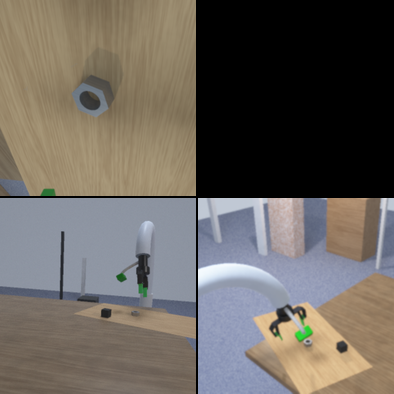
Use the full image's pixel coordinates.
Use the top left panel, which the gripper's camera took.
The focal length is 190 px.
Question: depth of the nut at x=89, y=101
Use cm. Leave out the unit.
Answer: 18.8

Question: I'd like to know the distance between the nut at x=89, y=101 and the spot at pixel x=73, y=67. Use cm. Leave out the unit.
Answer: 3.6

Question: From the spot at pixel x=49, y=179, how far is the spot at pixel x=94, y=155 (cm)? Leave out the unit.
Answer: 12.5

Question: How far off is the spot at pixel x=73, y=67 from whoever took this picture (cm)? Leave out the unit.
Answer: 18.3

